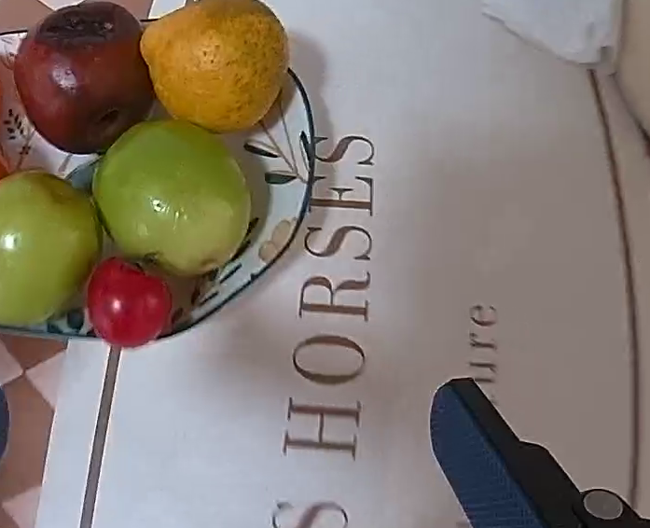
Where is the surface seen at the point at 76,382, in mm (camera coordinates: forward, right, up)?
(221, -102, -51)

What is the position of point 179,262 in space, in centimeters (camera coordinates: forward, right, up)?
(19.8, -5.1, 0.0)

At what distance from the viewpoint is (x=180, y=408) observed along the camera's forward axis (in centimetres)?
22.0

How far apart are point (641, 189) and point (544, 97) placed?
0.225 feet

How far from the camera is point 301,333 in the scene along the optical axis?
231 mm

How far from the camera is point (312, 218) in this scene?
249 mm

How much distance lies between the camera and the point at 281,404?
221 millimetres

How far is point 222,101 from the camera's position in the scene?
0.20 meters

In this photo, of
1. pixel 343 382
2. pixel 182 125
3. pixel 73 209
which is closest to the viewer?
pixel 73 209

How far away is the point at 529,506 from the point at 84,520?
0.19 m

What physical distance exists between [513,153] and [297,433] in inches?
6.30

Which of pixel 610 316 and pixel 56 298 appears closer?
pixel 56 298

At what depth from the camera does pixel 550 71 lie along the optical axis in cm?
28.0

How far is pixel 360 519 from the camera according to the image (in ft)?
0.68

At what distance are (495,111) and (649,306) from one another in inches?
4.71

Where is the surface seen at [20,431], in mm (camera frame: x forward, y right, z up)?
(213, -126, -74)

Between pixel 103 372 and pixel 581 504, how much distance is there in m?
0.20

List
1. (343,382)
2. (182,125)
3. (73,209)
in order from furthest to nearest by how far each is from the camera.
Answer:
(343,382) > (182,125) > (73,209)

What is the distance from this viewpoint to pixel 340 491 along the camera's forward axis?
8.27 inches

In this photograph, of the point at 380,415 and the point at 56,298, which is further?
the point at 380,415

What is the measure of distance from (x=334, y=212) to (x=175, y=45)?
0.10 meters

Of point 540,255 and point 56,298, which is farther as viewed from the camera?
point 540,255

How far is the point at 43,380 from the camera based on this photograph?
221mm
